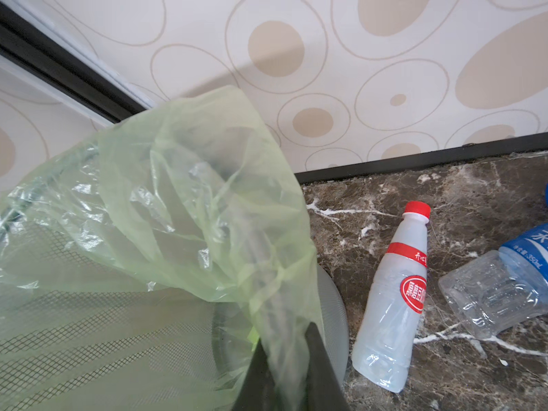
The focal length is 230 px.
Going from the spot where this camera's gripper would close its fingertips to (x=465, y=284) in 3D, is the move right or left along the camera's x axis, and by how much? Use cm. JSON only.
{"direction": "right", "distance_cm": 19.0}

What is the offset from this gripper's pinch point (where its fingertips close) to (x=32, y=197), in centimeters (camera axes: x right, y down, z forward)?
(-16.2, -5.6, 6.7)

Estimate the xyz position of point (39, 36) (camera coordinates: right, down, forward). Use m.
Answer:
(-0.232, -0.157, 0.244)

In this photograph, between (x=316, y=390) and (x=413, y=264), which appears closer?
(x=316, y=390)

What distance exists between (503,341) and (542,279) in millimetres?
85

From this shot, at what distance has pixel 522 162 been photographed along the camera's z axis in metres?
0.266

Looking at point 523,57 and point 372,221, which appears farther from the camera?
point 372,221

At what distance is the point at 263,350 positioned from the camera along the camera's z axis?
0.076m

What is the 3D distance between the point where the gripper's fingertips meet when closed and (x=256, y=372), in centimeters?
2.8

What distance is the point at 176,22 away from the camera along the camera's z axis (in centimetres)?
22.5

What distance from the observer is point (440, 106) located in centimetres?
27.3

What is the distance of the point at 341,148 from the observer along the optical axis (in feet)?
1.212

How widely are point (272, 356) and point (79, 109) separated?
14.19 inches

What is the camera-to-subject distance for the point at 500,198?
267mm

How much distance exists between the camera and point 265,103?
0.304 metres

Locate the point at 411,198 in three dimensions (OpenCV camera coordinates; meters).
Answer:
(0.199, -0.009, 0.318)

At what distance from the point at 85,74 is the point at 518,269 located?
491 millimetres

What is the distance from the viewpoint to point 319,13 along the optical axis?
20.2cm

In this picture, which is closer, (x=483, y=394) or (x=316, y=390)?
(x=316, y=390)

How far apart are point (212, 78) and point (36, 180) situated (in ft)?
0.631

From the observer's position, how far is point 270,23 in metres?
0.215

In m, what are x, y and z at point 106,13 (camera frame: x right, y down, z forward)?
(-0.156, -0.168, 0.226)

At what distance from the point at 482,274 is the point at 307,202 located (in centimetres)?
24.7

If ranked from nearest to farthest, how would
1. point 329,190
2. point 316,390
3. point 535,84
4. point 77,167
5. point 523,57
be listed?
point 316,390 < point 77,167 < point 523,57 < point 535,84 < point 329,190

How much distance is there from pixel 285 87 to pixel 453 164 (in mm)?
256

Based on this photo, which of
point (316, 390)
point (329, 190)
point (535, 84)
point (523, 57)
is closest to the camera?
point (316, 390)

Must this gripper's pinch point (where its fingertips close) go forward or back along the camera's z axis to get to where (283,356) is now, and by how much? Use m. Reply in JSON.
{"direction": "back", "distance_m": 0.028}
